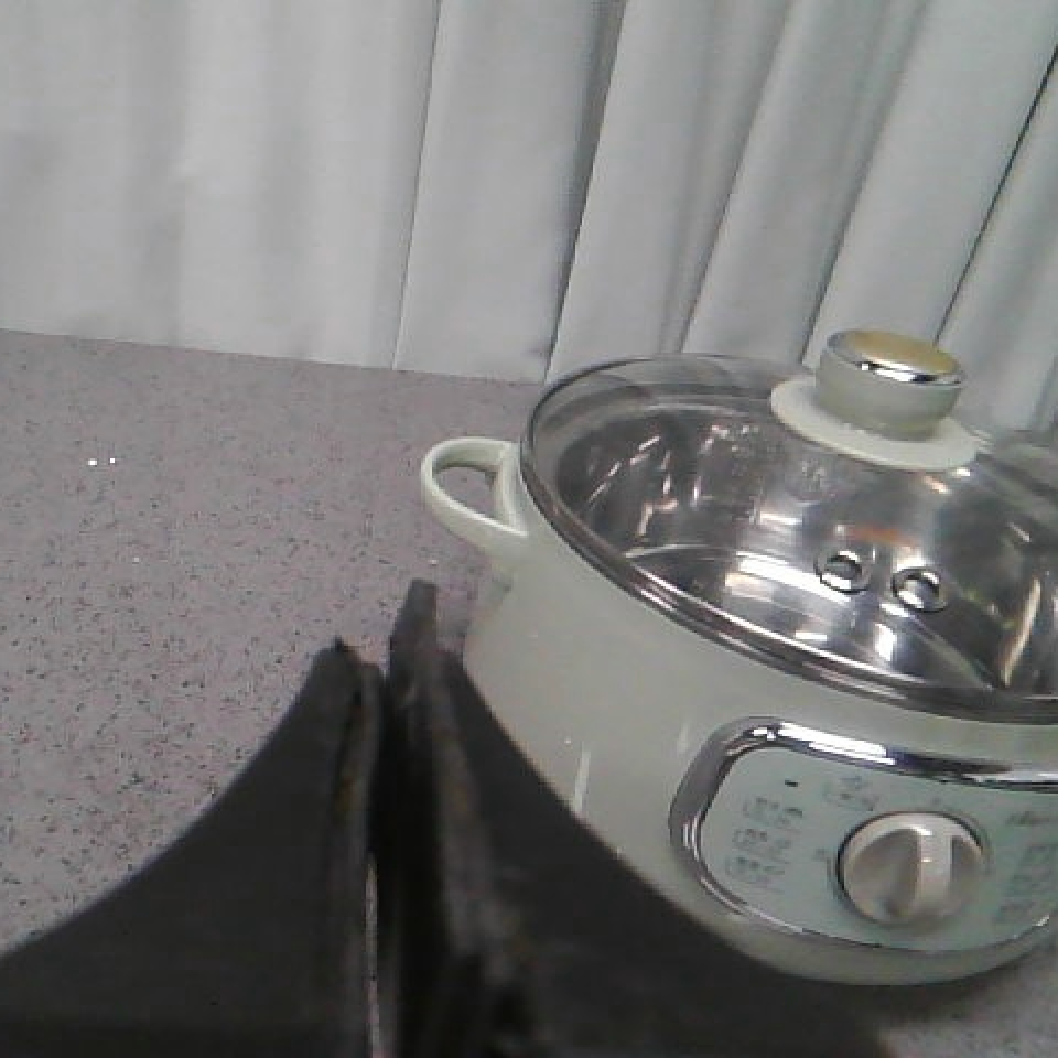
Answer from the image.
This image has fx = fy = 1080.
1. Does the metal knob @ x=913, y=865 measure less than 10 centimeters from side to side? (Y/N)
Y
2. The metal knob @ x=913, y=865 — depth in centimeters? Tell me briefly.
The metal knob @ x=913, y=865 is at a depth of 30.6 centimeters.
